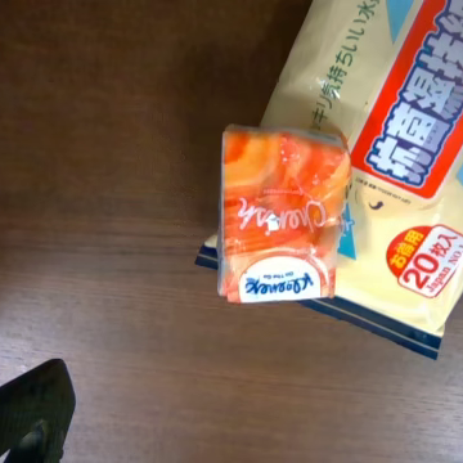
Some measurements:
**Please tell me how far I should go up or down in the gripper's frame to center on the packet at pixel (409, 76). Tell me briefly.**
Move 5.4 centimetres up.

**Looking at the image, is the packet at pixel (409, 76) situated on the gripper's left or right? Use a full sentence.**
For alignment with the packet at pixel (409, 76), the direction of travel is right.

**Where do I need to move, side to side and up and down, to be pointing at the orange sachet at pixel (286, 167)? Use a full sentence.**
Along its own axes, the gripper should go toward the orange sachet by 0.3 centimetres to the right and 2.1 centimetres up.

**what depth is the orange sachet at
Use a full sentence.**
The orange sachet has a depth from the camera of 17.0 centimetres.

